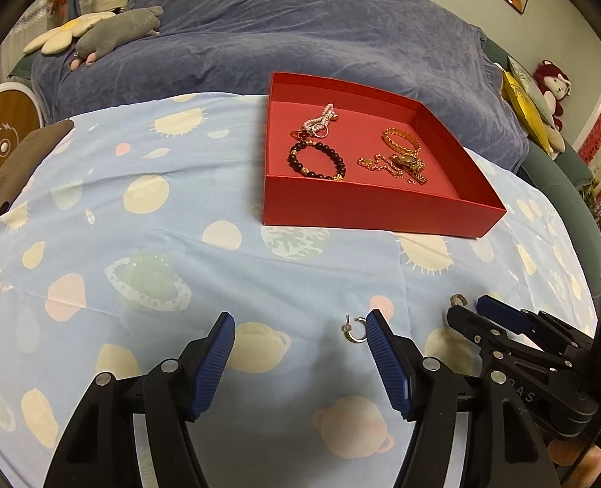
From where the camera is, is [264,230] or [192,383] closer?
[192,383]

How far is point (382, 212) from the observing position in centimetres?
18.5

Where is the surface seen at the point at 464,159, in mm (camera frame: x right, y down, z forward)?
(205, -109, 248)

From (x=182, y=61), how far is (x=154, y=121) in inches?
21.20

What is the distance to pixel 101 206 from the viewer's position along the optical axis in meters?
0.169

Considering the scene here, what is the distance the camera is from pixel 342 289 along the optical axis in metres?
0.169

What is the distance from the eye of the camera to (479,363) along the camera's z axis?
0.147 m

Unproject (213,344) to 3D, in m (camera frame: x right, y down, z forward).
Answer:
(-0.035, 0.040, 0.088)

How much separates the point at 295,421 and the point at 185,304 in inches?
3.85

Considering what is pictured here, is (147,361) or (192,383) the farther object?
(147,361)

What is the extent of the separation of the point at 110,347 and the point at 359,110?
1.349 ft

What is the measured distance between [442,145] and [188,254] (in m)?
0.338

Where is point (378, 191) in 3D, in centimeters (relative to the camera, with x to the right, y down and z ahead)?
(5.4, -3.7, 16.5)

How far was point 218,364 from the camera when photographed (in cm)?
8.9

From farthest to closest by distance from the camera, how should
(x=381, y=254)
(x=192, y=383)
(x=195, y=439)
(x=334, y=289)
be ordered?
(x=381, y=254) → (x=334, y=289) → (x=195, y=439) → (x=192, y=383)

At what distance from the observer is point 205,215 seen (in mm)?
185

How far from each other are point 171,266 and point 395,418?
18.1 cm

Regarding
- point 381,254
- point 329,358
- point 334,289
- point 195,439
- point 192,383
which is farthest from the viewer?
point 381,254

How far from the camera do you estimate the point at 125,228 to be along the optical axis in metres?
0.162

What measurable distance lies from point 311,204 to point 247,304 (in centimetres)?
8.0

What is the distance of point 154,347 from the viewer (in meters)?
0.121

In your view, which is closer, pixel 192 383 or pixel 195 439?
pixel 192 383

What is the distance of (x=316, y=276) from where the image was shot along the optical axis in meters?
0.171
